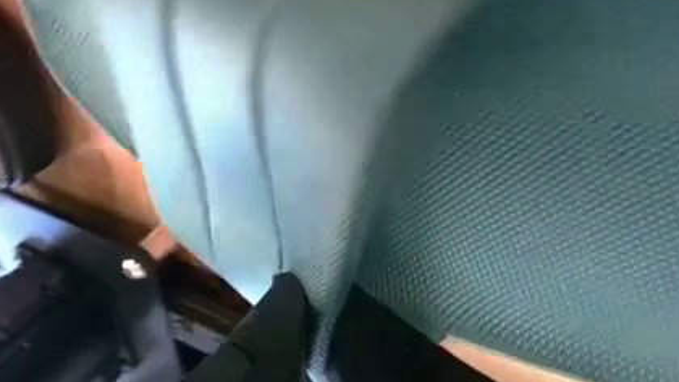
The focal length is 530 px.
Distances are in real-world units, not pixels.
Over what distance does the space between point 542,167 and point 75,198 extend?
19.7 centimetres

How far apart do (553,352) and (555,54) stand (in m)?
0.07

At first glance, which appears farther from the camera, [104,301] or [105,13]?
[104,301]

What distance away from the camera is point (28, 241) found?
238 millimetres

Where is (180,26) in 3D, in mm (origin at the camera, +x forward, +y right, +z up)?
(123, -38, 39)

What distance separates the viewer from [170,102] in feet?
0.44

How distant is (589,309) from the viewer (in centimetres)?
12.6

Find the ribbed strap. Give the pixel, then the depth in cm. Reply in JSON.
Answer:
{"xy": [191, 94], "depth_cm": 12.8}

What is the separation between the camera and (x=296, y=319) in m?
0.08

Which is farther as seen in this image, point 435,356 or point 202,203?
point 202,203

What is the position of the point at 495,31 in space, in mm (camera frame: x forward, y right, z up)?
(106, 30, 31)

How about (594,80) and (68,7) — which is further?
(68,7)

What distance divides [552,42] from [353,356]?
0.07 metres

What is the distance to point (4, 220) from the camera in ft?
0.79

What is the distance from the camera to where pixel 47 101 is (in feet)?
0.64

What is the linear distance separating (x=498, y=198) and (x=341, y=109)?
0.04 meters

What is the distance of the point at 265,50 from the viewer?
0.372ft

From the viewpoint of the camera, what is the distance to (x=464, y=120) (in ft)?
0.38
